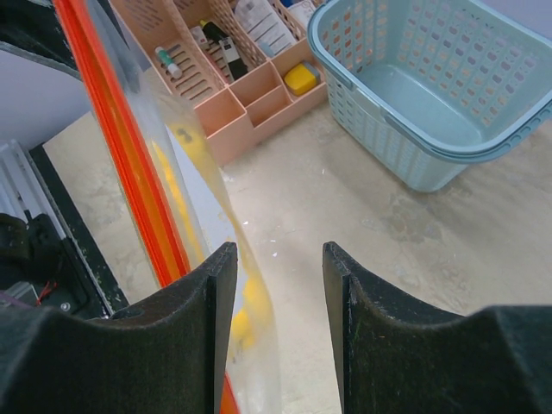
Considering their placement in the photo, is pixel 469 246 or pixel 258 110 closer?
pixel 469 246

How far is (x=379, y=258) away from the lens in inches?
19.76

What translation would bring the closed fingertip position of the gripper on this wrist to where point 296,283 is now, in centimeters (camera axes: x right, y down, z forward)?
(2.3, 9.2, 35.9)

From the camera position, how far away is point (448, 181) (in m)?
0.523

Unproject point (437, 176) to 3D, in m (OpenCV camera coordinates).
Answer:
(0.206, -0.046, 0.445)

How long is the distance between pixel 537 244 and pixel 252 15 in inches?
23.85

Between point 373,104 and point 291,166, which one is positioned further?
point 291,166

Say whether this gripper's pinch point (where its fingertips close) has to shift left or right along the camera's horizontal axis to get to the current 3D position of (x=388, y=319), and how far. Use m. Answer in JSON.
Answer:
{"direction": "right", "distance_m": 0.022}

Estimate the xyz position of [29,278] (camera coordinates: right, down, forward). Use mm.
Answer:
(-393, 104, 521)

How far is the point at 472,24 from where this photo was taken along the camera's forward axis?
1.447 feet

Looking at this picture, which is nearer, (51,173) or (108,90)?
(108,90)

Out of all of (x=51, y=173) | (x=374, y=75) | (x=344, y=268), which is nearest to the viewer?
(x=344, y=268)

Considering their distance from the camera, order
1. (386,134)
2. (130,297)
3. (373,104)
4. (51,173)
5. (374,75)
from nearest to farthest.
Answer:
(373,104), (386,134), (130,297), (374,75), (51,173)

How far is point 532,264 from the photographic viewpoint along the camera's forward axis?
1.530ft

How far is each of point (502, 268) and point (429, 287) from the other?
4.09 inches

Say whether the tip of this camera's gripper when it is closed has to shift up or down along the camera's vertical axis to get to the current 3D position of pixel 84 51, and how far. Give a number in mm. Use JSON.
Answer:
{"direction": "up", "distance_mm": 69}

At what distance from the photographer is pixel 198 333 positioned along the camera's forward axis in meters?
0.080

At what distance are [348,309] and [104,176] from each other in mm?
646

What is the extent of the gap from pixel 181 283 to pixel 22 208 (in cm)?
70.4

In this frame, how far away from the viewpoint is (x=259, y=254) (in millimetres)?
532

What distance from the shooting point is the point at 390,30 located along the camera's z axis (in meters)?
0.539

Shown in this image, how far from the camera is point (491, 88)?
0.475 m

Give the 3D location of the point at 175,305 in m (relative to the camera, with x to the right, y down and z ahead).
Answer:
(-0.025, 0.022, 0.080)

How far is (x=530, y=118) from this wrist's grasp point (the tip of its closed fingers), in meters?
0.350

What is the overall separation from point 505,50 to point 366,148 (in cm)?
21.7

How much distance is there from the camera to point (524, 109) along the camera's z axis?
1.426ft

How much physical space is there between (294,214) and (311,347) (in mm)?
200
